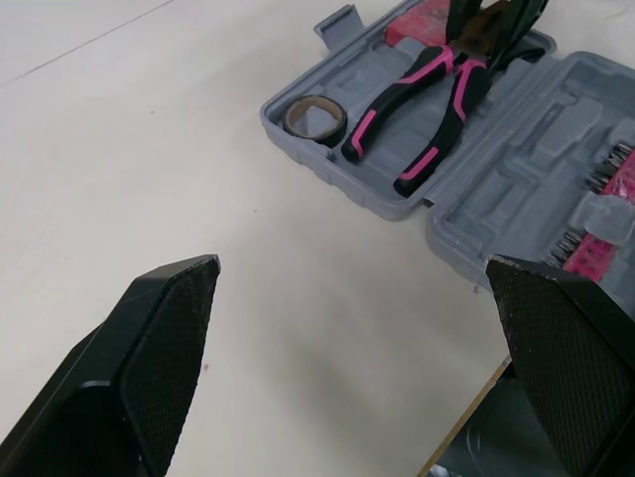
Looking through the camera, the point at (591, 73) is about twenty-seven centimetres away.
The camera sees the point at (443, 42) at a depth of twenty-eight centimetres.
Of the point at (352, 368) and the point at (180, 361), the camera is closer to the point at (180, 361).
